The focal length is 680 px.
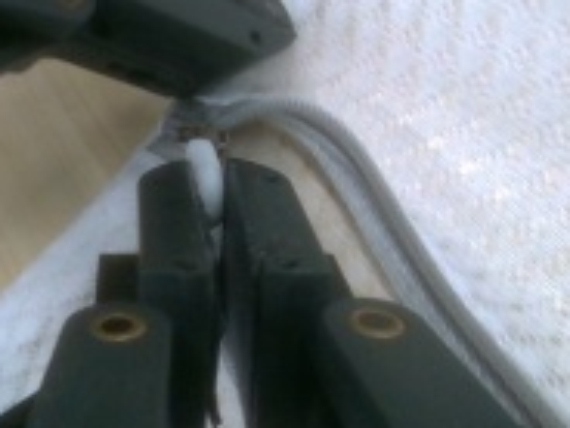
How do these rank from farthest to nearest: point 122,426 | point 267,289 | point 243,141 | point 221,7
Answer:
point 243,141 > point 221,7 > point 267,289 > point 122,426

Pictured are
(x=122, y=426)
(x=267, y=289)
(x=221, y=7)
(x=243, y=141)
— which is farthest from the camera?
(x=243, y=141)

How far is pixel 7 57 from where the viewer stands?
0.249 ft

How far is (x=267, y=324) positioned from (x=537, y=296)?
5.2 cm

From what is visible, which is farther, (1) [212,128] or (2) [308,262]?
(1) [212,128]

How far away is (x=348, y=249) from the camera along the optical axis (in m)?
0.132

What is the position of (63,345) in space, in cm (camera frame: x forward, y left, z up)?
(7.7, 2.6, -1.6)

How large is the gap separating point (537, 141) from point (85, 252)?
0.287 feet

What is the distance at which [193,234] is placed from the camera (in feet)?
0.323

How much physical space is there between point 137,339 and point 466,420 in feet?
0.119

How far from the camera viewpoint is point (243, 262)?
9.8cm

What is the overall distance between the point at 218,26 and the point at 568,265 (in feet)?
0.225

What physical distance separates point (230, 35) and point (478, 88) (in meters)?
0.047

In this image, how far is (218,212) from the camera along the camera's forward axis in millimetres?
115

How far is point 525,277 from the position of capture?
12.3 cm

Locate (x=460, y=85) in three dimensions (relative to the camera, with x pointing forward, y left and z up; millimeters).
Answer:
(132, -31, 24)

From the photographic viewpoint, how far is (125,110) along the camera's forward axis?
5.81 inches

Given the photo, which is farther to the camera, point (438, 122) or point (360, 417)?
point (438, 122)

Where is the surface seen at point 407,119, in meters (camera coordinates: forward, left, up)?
(0.134, -0.022, 0.018)

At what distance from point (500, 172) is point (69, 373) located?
0.085 metres

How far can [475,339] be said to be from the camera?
123 mm

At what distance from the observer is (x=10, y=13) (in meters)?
0.070

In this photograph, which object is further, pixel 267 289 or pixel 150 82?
pixel 150 82
